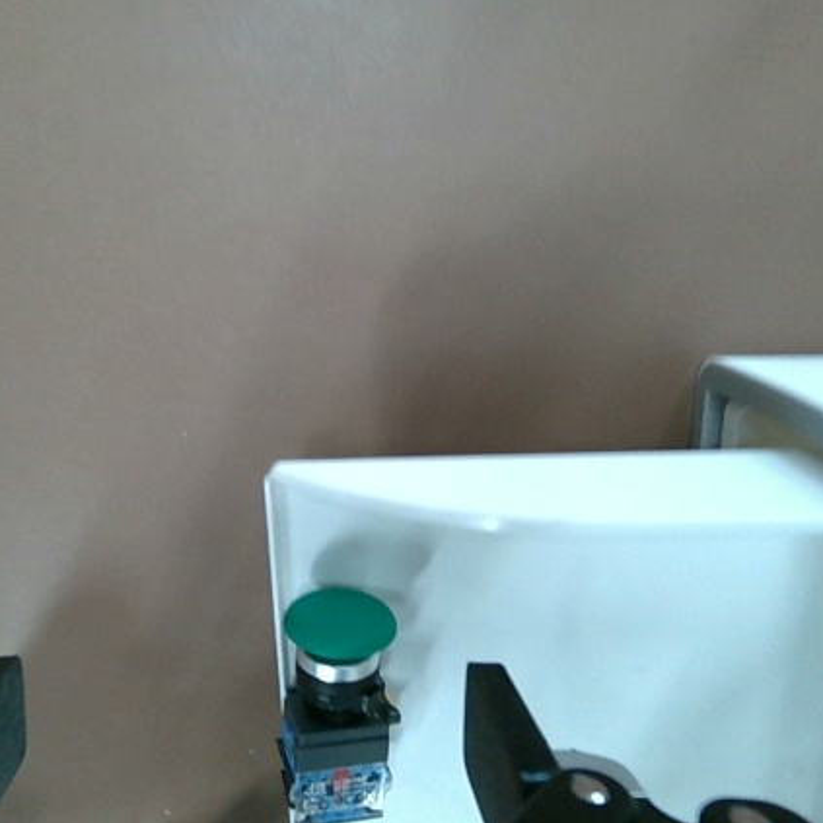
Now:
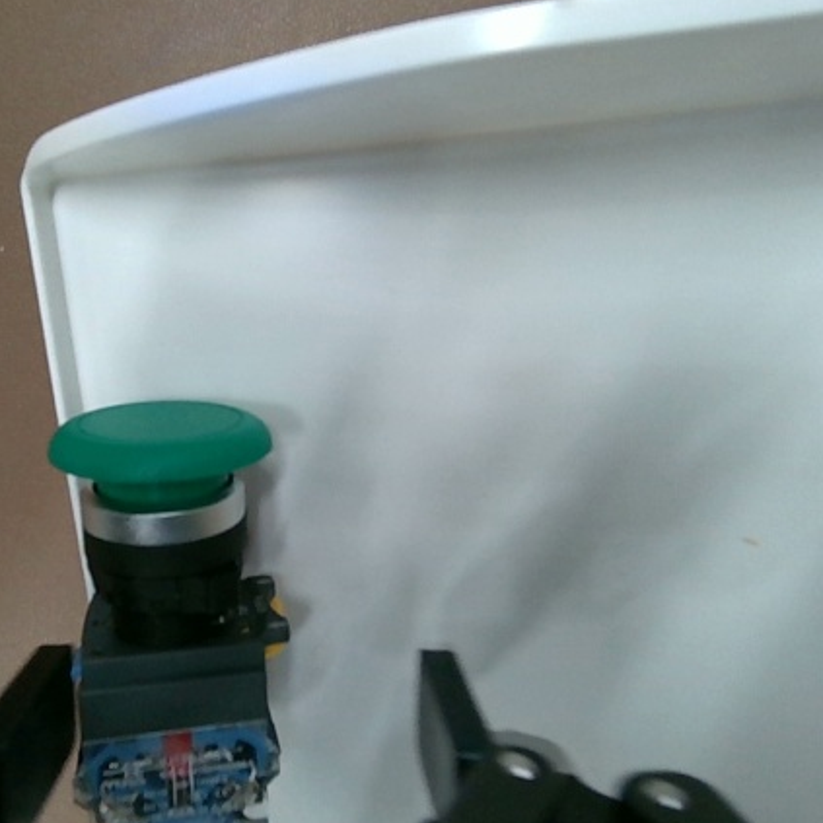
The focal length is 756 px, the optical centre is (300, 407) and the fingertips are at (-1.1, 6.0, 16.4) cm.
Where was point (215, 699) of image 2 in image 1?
[362, 753]
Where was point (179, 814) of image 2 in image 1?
[340, 808]
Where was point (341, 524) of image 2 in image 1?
[426, 650]
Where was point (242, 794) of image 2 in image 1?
[370, 798]
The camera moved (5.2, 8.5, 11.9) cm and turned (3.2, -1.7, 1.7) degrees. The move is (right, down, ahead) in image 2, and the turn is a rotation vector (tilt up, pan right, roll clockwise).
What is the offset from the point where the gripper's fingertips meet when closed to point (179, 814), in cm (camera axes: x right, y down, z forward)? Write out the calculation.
In image 1: (340, 808)
Lens distortion: small
With the camera's turn undone = (340, 808) rotated by (-3.2, 1.7, -1.7) degrees = (377, 863)
Shift in x = 377 − 179 = 198 px
Pixels from centre = 377 − 300 = 77 px
Depth = (focal length × move right − pixels from centre × move ahead) / shift = (756 × 5.2 − 77 × 11.9) / 198 = (3931.2 − 916.3) / 198 = 3014.9 / 198 = 15.2 cm
Right of the camera = (x − centre x) × depth / focal length = (179 − 300) × 15.2 / 756 = -2.4 cm
Down from the camera = (y − centre y) × depth / focal length = (814 − 407) × 15.2 / 756 = 8.2 cm
Offset = (right, down, depth) − fingertips = (-2.4, 8.2, 15.2) − (-1.1, 6.0, 16.4) = (-1.3, 2.2, -1.2) cm
Would the fingertips close on that exact spot? no
